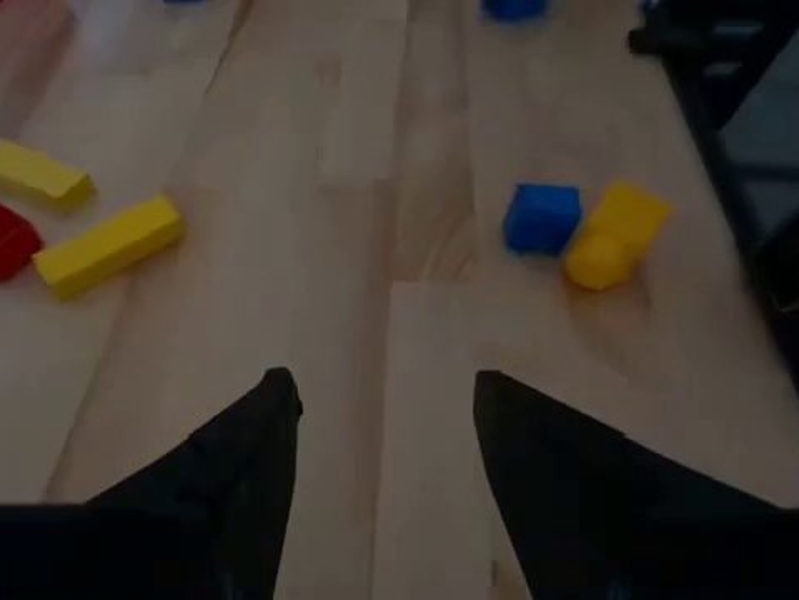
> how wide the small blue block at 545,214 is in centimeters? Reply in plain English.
That'd be about 3.7 cm.
